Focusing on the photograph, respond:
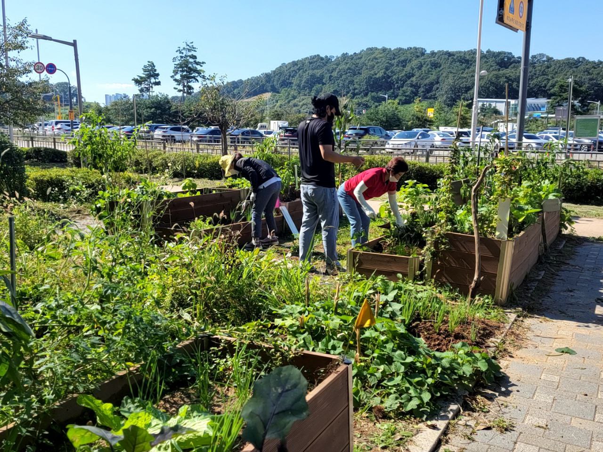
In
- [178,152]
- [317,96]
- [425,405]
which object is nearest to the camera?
[425,405]

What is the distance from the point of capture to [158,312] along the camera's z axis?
2.57 m

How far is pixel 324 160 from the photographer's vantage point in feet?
16.7

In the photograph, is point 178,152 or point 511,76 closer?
point 178,152

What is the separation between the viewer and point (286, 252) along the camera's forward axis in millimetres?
6617

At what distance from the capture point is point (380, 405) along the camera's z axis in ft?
9.31

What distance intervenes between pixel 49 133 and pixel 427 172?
125ft

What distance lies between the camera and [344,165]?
10430 millimetres

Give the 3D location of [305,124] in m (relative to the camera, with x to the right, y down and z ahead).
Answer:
(0.05, -1.03, 5.18)

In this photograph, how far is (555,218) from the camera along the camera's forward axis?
734 cm

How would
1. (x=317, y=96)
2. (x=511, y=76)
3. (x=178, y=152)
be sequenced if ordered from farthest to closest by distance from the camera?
(x=511, y=76)
(x=178, y=152)
(x=317, y=96)

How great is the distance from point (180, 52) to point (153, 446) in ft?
242

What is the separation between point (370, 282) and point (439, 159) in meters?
20.6

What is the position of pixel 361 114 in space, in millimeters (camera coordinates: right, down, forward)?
(8413, -15795, 72312)

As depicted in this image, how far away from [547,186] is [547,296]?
2.40 metres

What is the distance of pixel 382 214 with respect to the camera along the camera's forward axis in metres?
5.46

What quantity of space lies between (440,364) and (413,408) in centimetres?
41

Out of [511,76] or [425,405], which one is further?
[511,76]

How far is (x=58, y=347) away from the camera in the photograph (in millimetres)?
2197

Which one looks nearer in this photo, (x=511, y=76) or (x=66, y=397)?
(x=66, y=397)

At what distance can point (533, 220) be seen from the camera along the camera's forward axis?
17.8ft

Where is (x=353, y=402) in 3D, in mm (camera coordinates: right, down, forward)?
(289, 982, 2844)

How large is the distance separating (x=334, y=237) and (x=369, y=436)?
111 inches
